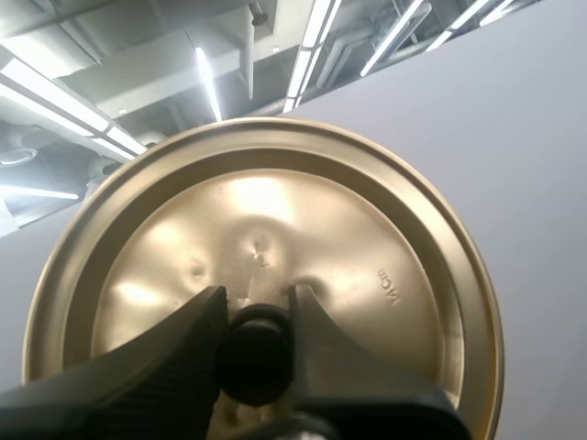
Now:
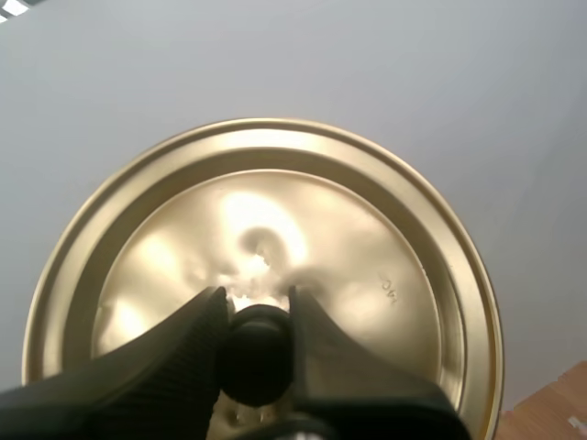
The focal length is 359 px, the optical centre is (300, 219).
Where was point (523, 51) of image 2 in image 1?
[564, 206]
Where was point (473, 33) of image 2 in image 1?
[514, 190]
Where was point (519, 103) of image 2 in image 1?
[568, 251]
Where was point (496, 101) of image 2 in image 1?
[544, 249]
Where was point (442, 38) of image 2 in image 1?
[485, 195]
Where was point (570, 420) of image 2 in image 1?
out of view
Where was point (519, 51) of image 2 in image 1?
[561, 206]
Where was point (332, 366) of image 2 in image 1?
on the gripper
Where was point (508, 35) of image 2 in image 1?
[548, 192]
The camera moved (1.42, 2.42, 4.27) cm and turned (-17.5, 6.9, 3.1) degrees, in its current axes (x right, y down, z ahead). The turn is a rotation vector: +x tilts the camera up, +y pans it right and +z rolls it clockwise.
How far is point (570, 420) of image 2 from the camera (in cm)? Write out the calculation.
Match in image 1: out of view, so can't triangulate
Estimated depth ≈ 55.1 cm
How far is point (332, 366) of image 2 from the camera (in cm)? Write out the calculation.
Match in image 1: it moves with the camera, so can't triangulate
Estimated depth ≈ 6.7 cm
